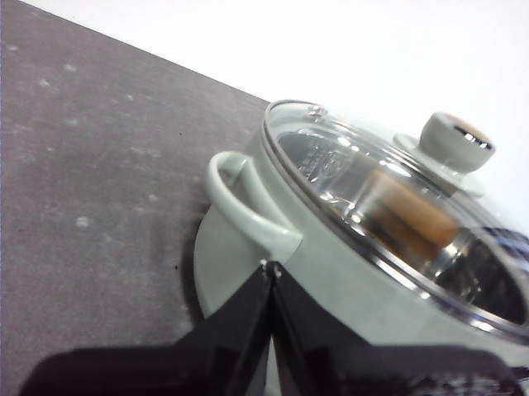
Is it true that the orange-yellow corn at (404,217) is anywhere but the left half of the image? Yes
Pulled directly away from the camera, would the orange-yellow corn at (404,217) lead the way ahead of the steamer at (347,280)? Yes
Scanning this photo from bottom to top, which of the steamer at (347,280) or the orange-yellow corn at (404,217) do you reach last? The orange-yellow corn
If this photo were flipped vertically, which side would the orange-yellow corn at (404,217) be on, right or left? Right
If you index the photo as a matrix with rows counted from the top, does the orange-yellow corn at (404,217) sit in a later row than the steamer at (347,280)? No
